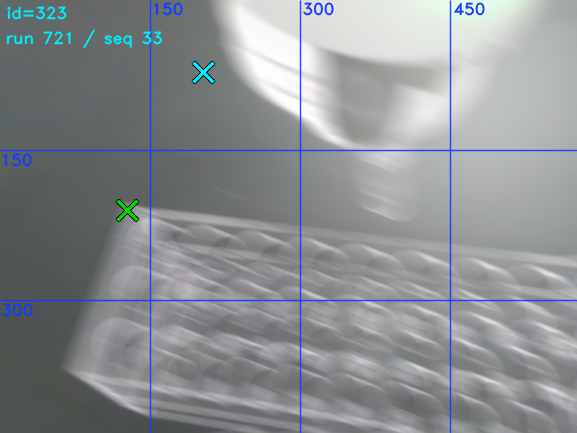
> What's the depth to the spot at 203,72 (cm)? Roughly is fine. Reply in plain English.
Roughly 42 centimetres from the viewpoint.
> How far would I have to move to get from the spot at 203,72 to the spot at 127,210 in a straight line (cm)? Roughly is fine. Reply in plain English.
Somewhere around 12 centimetres.
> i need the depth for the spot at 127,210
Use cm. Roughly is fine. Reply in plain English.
The depth is 36 centimetres.
